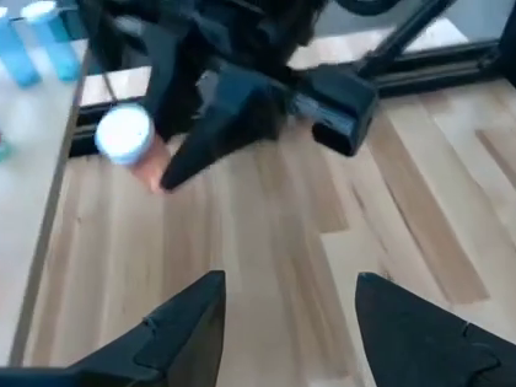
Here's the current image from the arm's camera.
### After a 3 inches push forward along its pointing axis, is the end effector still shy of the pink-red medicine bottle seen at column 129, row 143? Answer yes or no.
yes

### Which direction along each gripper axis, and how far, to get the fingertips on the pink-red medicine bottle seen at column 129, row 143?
It's 3.2 inches left, 0.9 inches up and 4.8 inches forward.

